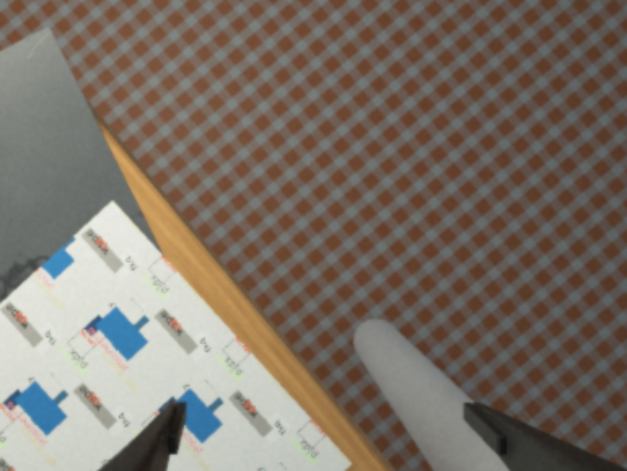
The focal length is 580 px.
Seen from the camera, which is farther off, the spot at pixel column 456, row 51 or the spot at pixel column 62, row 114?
The spot at pixel column 456, row 51
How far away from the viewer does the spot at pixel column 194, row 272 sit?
0.345 meters
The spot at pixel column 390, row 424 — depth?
1.222 meters
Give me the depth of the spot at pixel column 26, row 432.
0.340 meters
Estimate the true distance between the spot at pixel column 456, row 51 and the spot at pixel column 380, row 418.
0.751 meters
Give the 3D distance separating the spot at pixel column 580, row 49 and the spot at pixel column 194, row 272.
1.131 meters
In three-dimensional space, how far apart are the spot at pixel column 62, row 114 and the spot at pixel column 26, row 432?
0.190 meters
